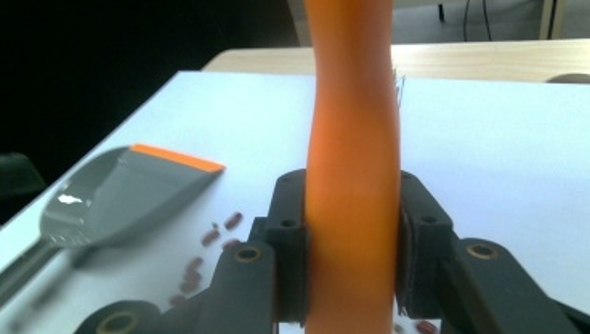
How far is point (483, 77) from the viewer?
1.140 feet

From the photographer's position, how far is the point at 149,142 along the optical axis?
0.47m

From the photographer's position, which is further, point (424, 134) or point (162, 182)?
point (162, 182)

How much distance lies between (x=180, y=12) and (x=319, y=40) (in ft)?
5.24

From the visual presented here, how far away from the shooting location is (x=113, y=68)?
129.5 cm

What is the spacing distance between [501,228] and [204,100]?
407mm

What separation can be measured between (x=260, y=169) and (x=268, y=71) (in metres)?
0.23

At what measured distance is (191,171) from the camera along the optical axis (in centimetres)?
37.8

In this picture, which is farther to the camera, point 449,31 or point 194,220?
point 449,31

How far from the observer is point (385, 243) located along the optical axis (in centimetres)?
7.9

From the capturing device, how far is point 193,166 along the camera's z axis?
0.39 metres

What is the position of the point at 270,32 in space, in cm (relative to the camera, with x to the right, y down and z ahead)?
(-9.7, -53.2, 140.4)

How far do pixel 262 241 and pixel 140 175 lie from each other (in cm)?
38.1

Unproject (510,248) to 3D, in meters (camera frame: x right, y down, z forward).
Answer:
(0.132, 0.050, 0.204)

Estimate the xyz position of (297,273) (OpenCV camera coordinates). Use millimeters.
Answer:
(1, 24, 77)

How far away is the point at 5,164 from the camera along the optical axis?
21.1cm

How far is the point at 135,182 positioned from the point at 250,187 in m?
0.16

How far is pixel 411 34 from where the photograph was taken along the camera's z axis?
5.425ft

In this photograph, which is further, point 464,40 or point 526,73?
point 464,40

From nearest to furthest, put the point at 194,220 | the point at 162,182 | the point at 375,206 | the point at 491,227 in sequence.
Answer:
the point at 375,206 < the point at 491,227 < the point at 194,220 < the point at 162,182

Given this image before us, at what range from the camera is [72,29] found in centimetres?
118.3

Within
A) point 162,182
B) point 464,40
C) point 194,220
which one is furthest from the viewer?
point 464,40

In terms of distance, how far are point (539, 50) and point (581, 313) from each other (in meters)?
0.38
